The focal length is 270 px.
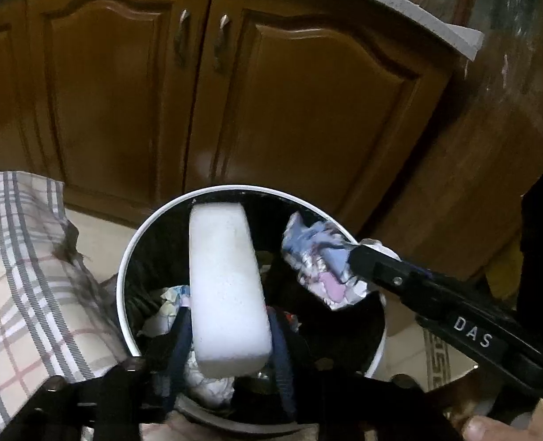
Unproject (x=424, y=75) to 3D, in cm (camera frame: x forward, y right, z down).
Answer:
(39.5, 29.4, -27.1)

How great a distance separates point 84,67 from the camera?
16.08 inches

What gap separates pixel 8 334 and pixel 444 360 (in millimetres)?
1170

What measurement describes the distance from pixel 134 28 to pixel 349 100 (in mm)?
418

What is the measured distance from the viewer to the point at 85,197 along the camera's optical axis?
2.202ft

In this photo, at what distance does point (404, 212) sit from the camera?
614 mm

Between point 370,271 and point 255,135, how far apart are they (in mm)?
433

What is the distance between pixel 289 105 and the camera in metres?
0.478

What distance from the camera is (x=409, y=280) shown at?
131 mm

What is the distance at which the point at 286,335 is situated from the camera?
0.092m

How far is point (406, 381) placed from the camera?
0.211 ft

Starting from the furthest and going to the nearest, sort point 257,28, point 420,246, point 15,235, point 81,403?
point 420,246
point 257,28
point 15,235
point 81,403

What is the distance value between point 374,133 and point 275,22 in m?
0.275

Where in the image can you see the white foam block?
(225, 286)

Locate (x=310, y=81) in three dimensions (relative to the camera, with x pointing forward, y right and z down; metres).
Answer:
(0.442, 0.078, -0.248)

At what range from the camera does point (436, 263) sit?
0.571 m

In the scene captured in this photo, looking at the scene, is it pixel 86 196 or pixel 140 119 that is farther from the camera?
pixel 86 196

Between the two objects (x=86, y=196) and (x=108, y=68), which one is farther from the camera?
(x=86, y=196)
